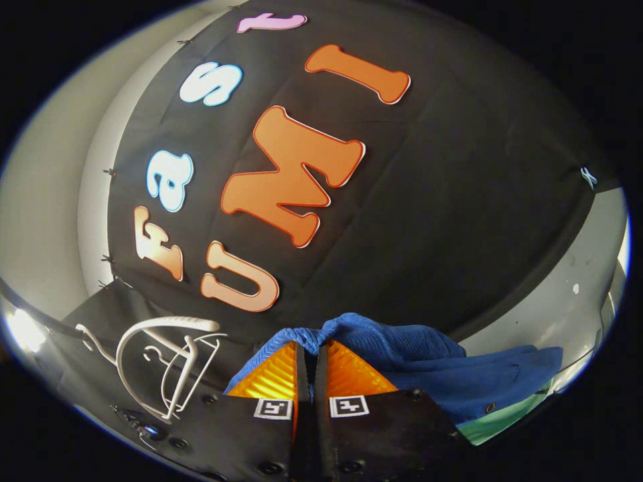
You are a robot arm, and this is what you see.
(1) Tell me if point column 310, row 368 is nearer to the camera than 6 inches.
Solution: yes
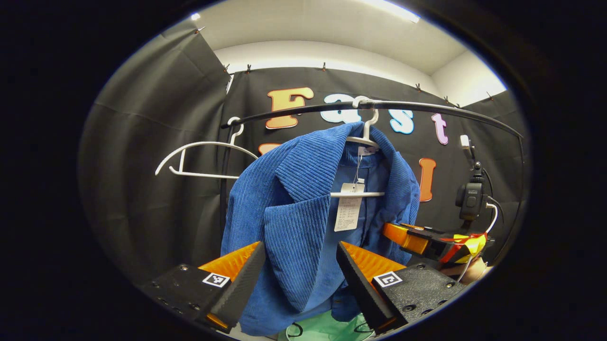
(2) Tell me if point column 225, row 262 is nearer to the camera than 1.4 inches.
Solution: no
